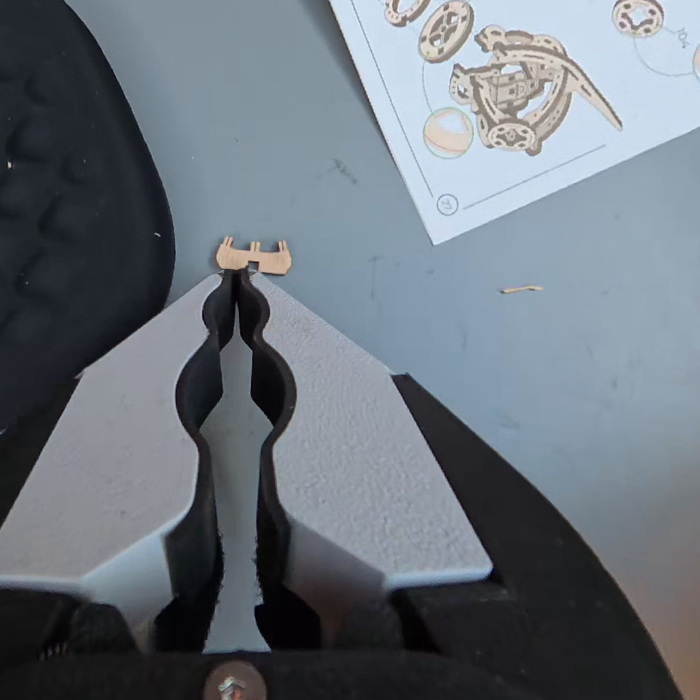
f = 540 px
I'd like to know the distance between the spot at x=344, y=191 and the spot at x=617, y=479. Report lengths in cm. Looks like 11.5 cm.
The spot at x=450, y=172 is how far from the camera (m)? That's 0.164 m.
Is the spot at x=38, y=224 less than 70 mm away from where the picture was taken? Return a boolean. False
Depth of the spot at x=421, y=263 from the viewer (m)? Roughly 0.163 m.
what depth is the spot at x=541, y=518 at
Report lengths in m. Roughly 0.079 m.
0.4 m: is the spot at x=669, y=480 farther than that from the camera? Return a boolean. False
